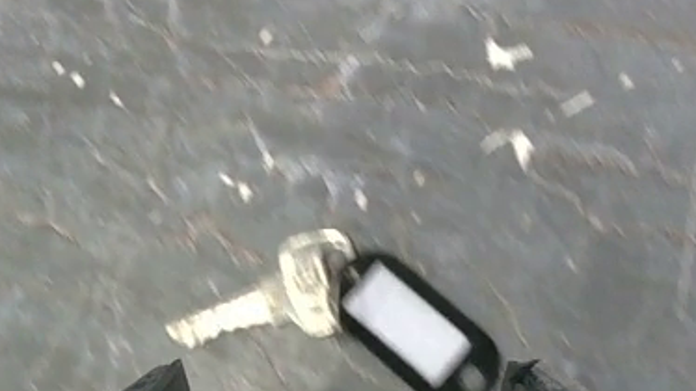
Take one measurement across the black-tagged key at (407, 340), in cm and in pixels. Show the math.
Real size ≈ 2.2 cm
Opposite edges: (386, 366), (444, 298)
Apparent size = √((444 − 386)² + (366 − 298)²) = 89 px
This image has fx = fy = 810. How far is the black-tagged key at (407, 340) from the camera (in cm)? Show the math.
Depth = focal length × real size ÷ apparent size = 810 × 2.2 ÷ 89 = 20.0 cm
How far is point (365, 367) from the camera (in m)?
0.201
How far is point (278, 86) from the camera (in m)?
0.215
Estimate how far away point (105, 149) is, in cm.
22.2
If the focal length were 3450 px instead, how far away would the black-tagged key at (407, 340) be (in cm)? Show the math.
Depth = focal length × real size ÷ apparent size = 3450 × 2.2 ÷ 89 = 85.3 cm
